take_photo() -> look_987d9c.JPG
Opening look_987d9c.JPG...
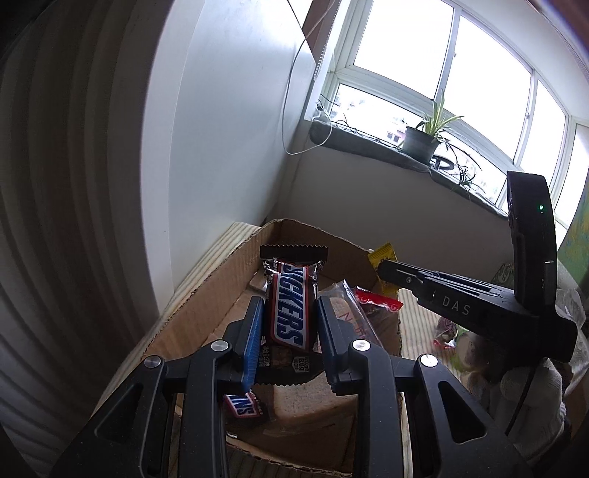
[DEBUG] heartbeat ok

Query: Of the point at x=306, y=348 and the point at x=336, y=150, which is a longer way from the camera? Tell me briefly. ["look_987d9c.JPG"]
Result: The point at x=336, y=150 is deeper.
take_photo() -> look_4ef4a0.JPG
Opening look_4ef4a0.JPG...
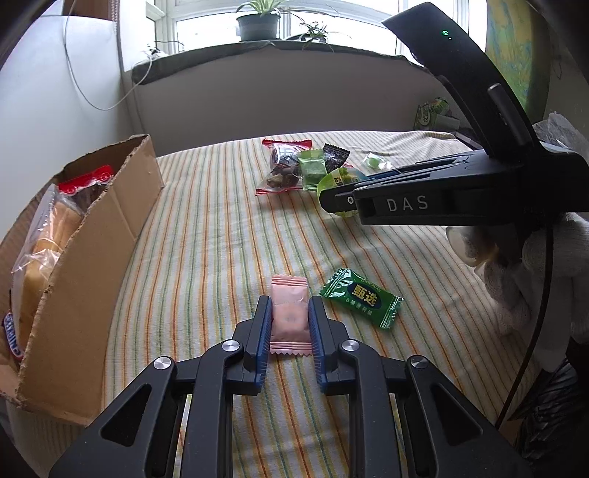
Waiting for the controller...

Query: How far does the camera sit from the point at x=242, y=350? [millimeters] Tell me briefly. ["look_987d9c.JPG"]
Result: I'd say 76 millimeters.
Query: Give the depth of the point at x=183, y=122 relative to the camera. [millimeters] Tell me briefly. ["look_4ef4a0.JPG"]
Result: Roughly 591 millimeters from the viewpoint.
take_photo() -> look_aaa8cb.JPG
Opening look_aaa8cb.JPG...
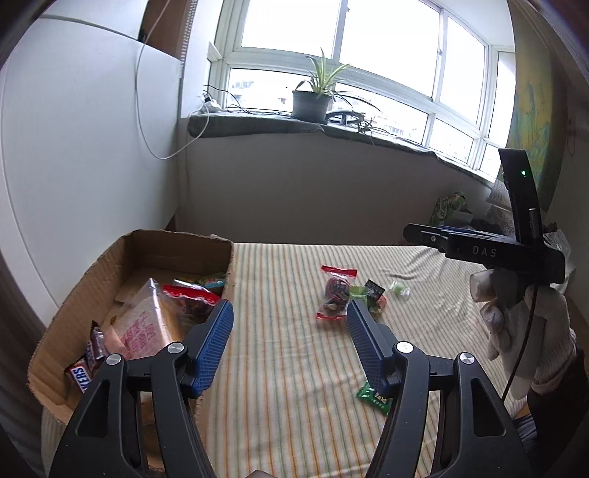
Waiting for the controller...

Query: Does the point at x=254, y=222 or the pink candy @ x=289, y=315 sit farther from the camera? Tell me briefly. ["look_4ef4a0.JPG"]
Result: The farther one is the point at x=254, y=222.
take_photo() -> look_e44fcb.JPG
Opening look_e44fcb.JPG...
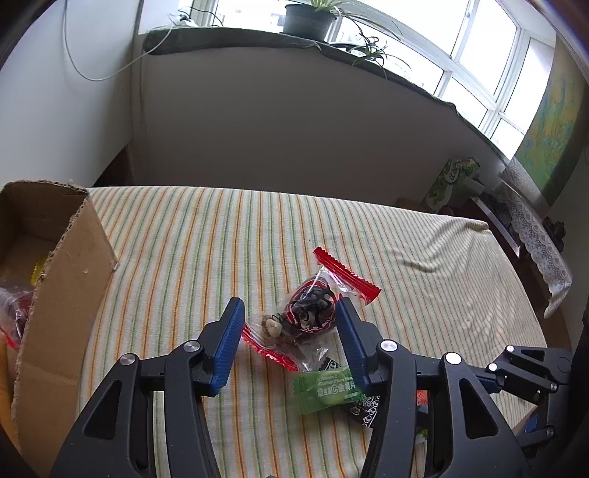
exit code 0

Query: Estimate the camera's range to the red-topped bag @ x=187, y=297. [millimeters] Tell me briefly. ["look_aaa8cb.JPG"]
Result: Estimated at 193 millimeters.
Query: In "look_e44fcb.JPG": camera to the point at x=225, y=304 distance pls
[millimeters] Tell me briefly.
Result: Its depth is about 140 millimeters.
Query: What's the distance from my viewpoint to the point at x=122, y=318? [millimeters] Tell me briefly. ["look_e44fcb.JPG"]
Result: 111 millimeters or so.
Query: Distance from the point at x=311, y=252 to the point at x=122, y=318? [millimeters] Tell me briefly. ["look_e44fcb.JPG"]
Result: Just about 154 millimeters.
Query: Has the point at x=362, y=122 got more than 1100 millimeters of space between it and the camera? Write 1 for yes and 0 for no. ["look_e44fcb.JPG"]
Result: 0
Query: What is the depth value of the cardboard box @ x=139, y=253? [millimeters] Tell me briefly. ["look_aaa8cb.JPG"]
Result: That's 282 millimeters.
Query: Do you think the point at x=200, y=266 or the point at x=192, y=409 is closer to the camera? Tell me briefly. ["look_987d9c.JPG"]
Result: It's the point at x=192, y=409.
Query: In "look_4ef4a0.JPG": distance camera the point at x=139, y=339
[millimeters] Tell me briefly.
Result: Maybe 106 millimeters.
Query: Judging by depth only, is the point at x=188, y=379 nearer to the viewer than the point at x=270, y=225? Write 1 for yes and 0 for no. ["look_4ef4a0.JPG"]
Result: 1
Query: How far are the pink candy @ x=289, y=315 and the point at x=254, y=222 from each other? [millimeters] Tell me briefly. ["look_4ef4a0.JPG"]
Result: Approximately 88 millimeters.
